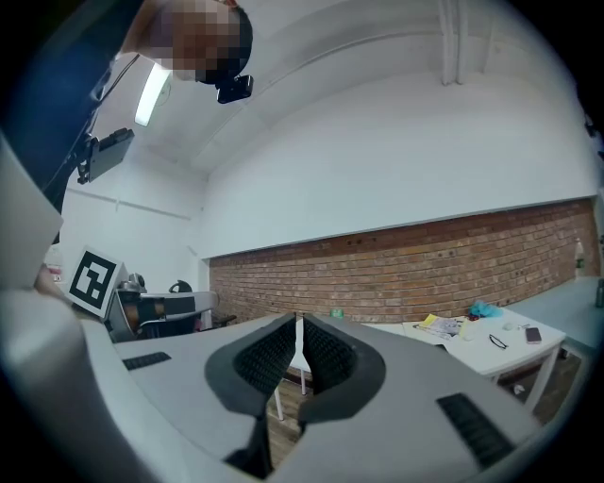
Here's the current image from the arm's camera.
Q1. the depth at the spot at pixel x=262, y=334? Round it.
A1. around 7 centimeters

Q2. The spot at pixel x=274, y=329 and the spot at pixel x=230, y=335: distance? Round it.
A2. around 3 centimeters

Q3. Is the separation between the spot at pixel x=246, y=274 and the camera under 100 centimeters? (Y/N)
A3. N

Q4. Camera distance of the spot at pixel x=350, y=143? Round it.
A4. around 101 centimeters

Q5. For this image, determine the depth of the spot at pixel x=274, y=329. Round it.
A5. around 8 centimeters

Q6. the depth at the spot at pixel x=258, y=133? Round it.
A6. around 173 centimeters

